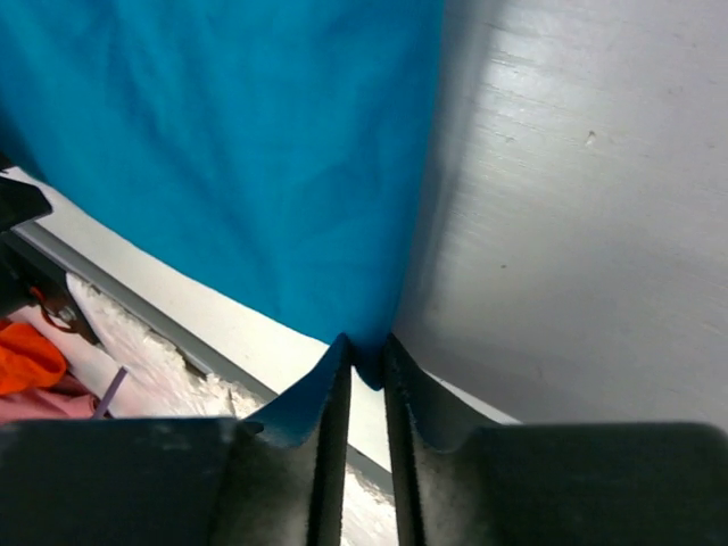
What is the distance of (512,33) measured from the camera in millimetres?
79

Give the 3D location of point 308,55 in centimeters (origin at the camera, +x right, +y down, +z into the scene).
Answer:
(-1.4, -4.9, 9.7)

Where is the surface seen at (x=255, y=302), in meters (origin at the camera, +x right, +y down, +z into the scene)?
(-0.045, 0.008, 0.171)

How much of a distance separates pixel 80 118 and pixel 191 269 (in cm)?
6.6

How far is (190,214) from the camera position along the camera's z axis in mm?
160

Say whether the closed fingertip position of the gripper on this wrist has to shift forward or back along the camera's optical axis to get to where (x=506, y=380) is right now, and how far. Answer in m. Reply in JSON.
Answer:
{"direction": "back", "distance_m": 0.023}

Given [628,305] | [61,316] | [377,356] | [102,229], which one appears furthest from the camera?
[61,316]

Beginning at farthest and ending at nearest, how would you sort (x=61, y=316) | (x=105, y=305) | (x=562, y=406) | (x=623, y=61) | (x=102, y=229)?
(x=61, y=316) → (x=105, y=305) → (x=102, y=229) → (x=562, y=406) → (x=623, y=61)

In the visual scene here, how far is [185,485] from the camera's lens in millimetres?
31

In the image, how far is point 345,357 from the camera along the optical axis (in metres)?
0.126

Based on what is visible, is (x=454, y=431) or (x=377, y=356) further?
(x=377, y=356)

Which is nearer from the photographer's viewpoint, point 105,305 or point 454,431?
point 454,431

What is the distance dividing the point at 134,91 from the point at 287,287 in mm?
78

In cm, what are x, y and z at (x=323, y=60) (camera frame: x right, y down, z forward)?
(-1.1, -4.7, 9.6)

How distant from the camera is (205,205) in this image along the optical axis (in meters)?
0.152

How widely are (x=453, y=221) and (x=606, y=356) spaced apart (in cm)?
4.8

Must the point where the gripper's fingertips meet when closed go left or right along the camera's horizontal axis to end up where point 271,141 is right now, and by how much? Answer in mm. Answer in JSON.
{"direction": "left", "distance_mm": 26}

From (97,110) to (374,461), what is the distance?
178 millimetres

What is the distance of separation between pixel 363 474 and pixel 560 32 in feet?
0.637

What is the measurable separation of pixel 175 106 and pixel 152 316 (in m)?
0.179

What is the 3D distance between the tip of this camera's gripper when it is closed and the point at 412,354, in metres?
0.016

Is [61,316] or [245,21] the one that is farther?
[61,316]

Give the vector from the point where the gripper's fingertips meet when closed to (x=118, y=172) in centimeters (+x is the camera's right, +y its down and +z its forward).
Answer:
(-9.4, -5.9, 1.8)

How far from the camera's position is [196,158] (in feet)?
0.462

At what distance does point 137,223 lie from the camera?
18.1 cm

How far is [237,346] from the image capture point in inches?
8.94

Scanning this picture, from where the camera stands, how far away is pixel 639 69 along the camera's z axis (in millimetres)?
71
